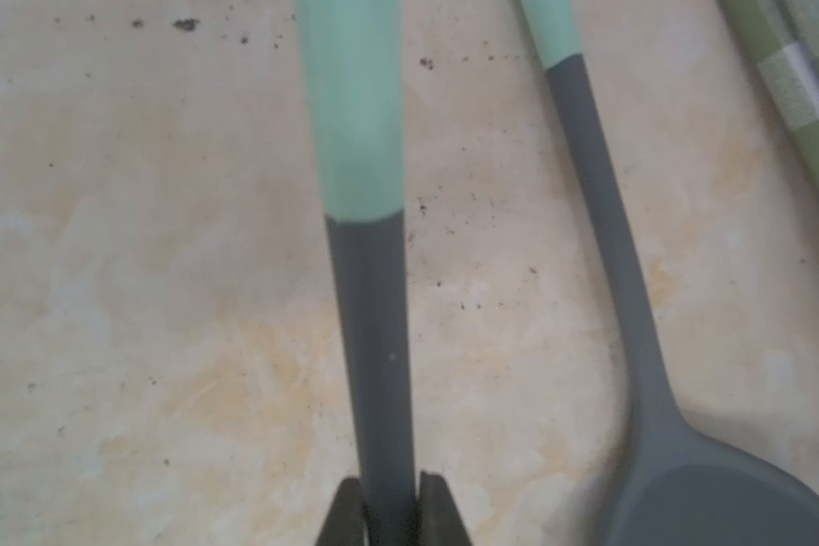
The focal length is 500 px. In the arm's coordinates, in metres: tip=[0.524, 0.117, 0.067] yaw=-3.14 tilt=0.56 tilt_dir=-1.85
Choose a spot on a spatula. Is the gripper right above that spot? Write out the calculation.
Spatula: at (721, 541)
Where the gripper would land: (398, 488)
Offset right in the image ≈ 0.109 m
Offset up in the image ≈ -0.041 m
Image right, in the arm's axes = (cos(yaw), sin(yaw)) = (cos(-3.14), sin(-3.14)) = (-1.000, -0.002)
Image up, in the arm's axes = (-sin(yaw), cos(yaw)) = (0.002, -1.000)
Move = offset right * image right + offset up * image up = 0.109 * (-1.000, -0.002) + (-0.041) * (0.002, -1.000) = (-0.109, 0.041) m
Target = tip + move = (0.524, 0.117) + (-0.109, 0.041) = (0.415, 0.158) m
Length of the move = sqrt((-0.109)^2 + 0.041^2) = 0.116 m
Lined up (within 0.02 m)? 0.116 >= 0.02, so no
